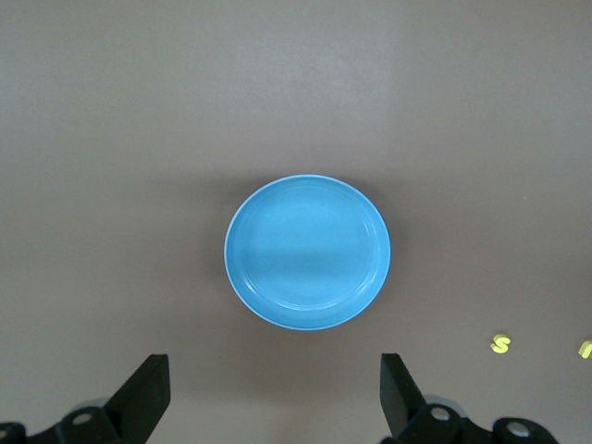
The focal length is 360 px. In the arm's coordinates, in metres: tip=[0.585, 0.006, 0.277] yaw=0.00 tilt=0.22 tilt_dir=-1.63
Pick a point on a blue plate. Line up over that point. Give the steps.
Blue plate: pixel (307, 252)
Where the gripper would land: (292, 208)
Error right in the picture: about 0.018 m
Error up in the picture: about -0.057 m
Picture right, in the arm's axes = (cos(yaw), sin(yaw)) = (cos(0.00), sin(0.00)) = (1.000, 0.000)
Picture up, in the arm's axes = (-sin(yaw), cos(yaw)) = (0.000, 1.000)
Move = error right * picture right + error up * picture up = 0.018 * (1.000, 0.000) + (-0.057) * (0.000, 1.000) = (0.018, -0.057) m
New position = tip + move = (0.585, 0.006) + (0.018, -0.057) = (0.603, -0.051) m
Length of the move = sqrt(0.018^2 + (-0.057)^2) = 0.060 m
Lined up before moving (within 0.02 m)? 0.060 >= 0.02, so no
